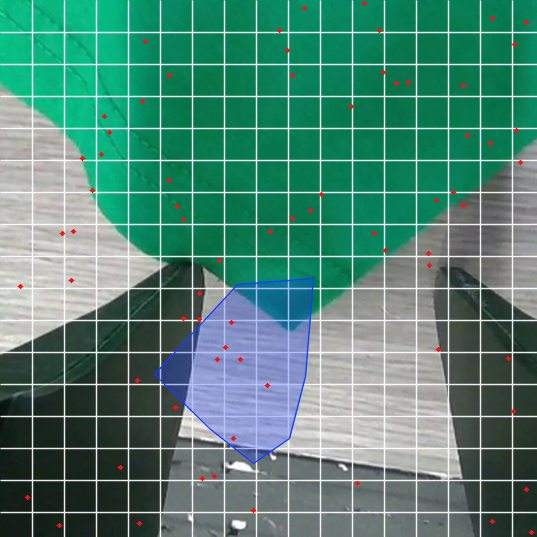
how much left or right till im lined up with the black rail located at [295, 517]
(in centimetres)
Left: 0.8cm
